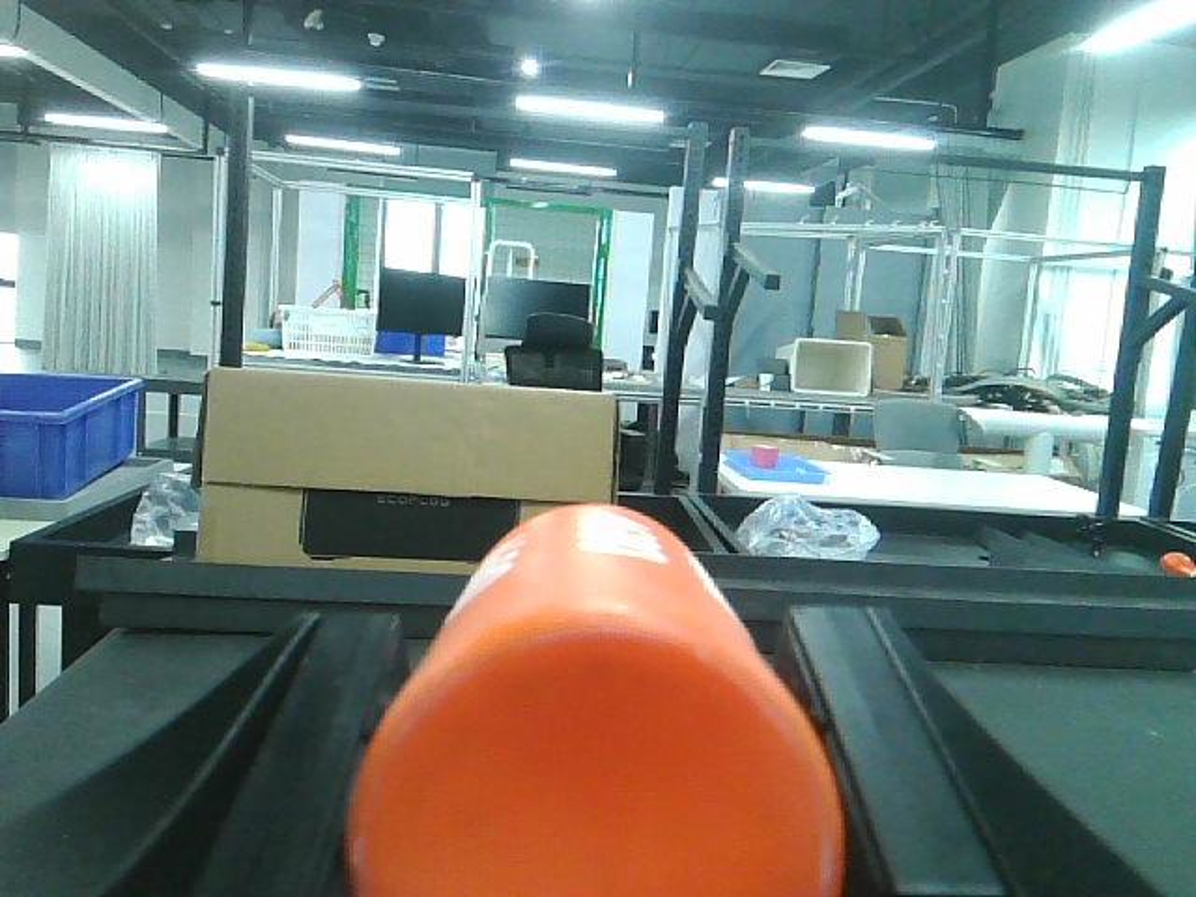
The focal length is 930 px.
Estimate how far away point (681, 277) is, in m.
1.958
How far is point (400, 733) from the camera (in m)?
0.083
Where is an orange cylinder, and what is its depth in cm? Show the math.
Location: (598, 746)
Opposite edges: (395, 699), (795, 699)
Span in the image = 795 − 395 = 400 px
Physical span ≈ 3.6 cm
Depth = focal length × physical span / span in the image = 930 × 3.6 / 400 = 8.4 cm
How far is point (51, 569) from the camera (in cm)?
127.4
